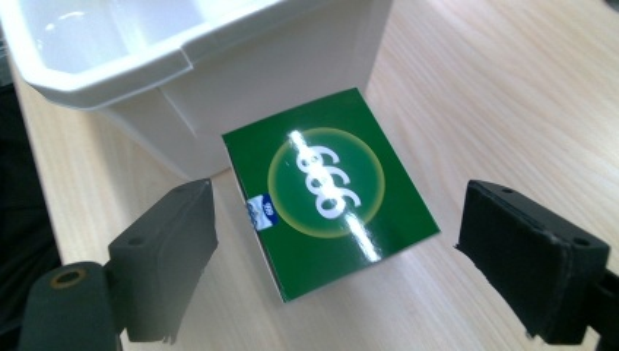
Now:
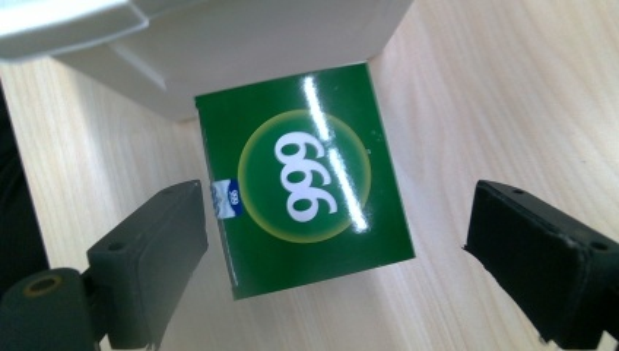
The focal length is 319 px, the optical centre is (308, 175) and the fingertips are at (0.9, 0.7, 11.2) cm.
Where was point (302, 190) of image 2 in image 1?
[327, 192]
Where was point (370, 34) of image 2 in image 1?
[354, 74]
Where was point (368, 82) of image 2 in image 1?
[364, 102]
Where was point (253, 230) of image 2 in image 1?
[289, 233]
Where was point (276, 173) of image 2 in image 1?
[302, 181]
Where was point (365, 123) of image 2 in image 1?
[369, 132]
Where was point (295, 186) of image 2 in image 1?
[320, 189]
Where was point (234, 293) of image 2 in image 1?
[281, 296]
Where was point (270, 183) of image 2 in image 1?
[298, 190]
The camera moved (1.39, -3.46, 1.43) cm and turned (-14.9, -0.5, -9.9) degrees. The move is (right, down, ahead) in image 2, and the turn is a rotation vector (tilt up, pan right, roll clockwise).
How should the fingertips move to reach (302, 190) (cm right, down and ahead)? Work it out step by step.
Same point in image 1: (327, 192)
Lens distortion: small
Without the rotation = (327, 192) rotated by (14.9, 0.5, 9.9) degrees = (334, 112)
Disparity in y = 112 − 190 = -78 px
Pixels from centre = 112 − 175 = -63 px
Depth = (focal length × move down − pixels from centre × move ahead) / disparity = (319 × (-3.46) − (-63) × 1.43) / (-78) = (-1103.74 − (-90.09)) / (-78) = -1013.65 / (-78) = 13.0 cm
Right of the camera = (x − centre x) × depth / focal length = (302 − 308) × 13.0 / 319 = -0.2 cm
Down from the camera = (y − centre y) × depth / focal length = (190 − 175) × 13.0 / 319 = 0.6 cm
Offset = (right, down, depth) − fingertips = (-0.2, 0.6, 13.0) − (0.9, 0.7, 11.2) = (-1.1, -0.1, 1.8) cm
If I closed now, would that point be between the fingertips? no
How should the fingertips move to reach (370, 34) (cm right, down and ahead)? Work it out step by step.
Same point in image 1: (354, 74)
Lens distortion: small
Without the rotation = (354, 74) rotated by (14.9, 0.5, 9.9) degrees = (389, -16)
Disparity in y = -16 − 34 = -50 px
Pixels from centre = -16 − 175 = -191 px
Depth = (focal length × move down − pixels from centre × move ahead) / disparity = (319 × (-3.46) − (-191) × 1.43) / (-50) = (-1103.74 − (-273.13)) / (-50) = -830.61 / (-50) = 16.6 cm
Right of the camera = (x − centre x) × depth / focal length = (370 − 308) × 16.6 / 319 = 3.2 cm
Down from the camera = (y − centre y) × depth / focal length = (34 − 175) × 16.6 / 319 = -7.3 cm
Offset = (right, down, depth) − fingertips = (3.2, -7.3, 16.6) − (0.9, 0.7, 11.2) = (2.3, -8.0, 5.4) cm
If I closed now, would that point be between the fingertips? no
